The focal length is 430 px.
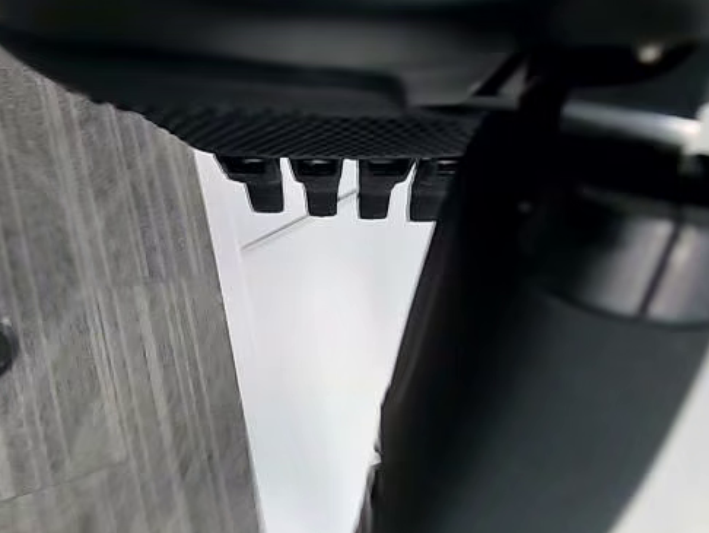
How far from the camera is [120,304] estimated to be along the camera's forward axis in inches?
20.74

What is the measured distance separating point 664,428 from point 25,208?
0.603 m

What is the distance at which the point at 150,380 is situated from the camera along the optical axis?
0.535 m

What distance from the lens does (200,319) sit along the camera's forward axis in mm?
577

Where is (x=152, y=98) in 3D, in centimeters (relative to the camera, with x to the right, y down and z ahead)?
(-2.6, -2.2, 5.7)

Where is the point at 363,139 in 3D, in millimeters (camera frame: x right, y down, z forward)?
(2, -24, 82)

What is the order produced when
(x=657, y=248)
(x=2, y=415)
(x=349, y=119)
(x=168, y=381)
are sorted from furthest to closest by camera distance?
(x=168, y=381), (x=2, y=415), (x=349, y=119), (x=657, y=248)

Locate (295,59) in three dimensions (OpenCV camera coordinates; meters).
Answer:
(-0.006, -0.022, 0.047)

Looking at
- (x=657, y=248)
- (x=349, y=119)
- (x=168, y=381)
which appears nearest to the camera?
(x=657, y=248)

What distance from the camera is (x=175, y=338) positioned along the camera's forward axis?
21.94 inches

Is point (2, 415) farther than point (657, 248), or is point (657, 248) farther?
point (2, 415)

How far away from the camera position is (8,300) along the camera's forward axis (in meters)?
0.469

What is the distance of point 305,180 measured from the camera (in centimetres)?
13.3

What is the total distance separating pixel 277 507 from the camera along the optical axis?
53.9 cm

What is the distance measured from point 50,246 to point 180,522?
370mm

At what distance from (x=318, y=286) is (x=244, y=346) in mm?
226

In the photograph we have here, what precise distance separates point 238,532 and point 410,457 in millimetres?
631

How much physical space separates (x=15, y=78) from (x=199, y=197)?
0.234 meters

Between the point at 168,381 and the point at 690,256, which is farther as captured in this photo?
the point at 168,381

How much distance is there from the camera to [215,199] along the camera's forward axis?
0.562m

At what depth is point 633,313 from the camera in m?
0.041

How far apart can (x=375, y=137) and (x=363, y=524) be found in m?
0.067

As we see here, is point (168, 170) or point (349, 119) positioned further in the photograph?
point (168, 170)
